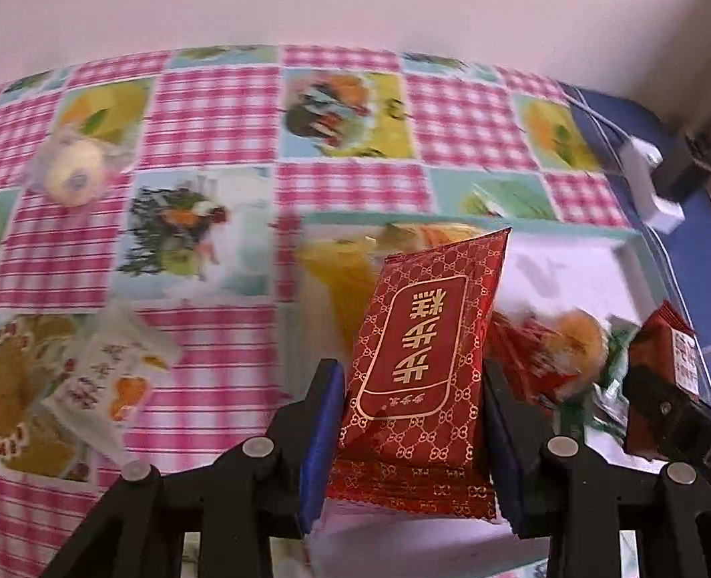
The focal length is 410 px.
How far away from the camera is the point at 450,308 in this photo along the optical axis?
0.394ft

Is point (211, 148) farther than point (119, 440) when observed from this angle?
Yes

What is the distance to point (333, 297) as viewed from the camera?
22.4 centimetres

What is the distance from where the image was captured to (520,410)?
3.46 inches

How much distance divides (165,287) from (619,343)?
0.298 m

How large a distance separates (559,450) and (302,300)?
17.8 centimetres

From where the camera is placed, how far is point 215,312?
0.250 meters

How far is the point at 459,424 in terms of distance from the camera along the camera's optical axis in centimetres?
9.3

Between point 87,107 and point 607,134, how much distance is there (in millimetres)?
582

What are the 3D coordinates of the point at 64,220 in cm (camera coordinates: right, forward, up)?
(-23.5, 26.4, 4.9)

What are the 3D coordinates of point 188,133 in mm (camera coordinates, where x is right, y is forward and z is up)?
(-146, 312, 129)

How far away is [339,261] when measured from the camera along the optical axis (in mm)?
225

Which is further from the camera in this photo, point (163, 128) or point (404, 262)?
point (163, 128)

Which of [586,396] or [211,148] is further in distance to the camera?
[211,148]

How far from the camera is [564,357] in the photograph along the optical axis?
0.205 m

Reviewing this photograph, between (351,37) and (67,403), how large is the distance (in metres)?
0.411

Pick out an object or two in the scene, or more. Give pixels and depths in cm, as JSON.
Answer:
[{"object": "red pack", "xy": [427, 341], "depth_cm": 11.6}]

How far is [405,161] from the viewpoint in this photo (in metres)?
0.329
